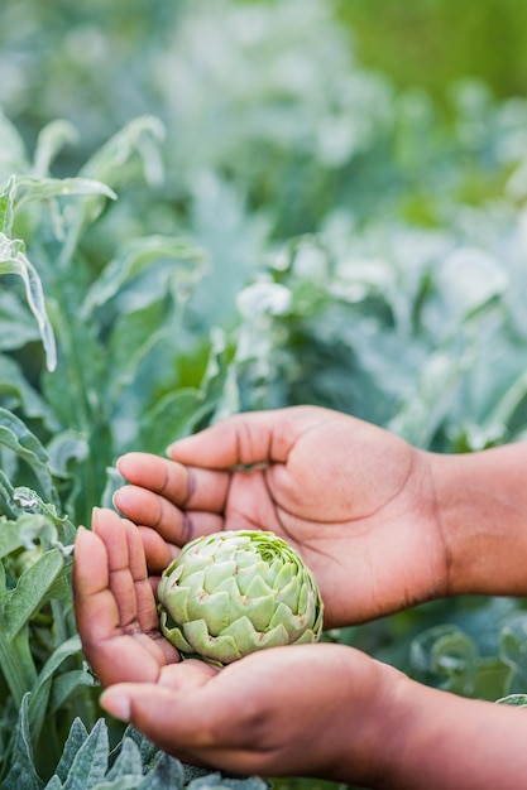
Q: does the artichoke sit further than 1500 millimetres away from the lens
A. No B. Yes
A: A
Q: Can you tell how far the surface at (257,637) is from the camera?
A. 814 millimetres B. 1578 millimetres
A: A
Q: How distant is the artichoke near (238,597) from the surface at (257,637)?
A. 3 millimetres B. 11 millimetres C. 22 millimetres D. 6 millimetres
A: C
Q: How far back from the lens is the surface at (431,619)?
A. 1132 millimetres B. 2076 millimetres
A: A
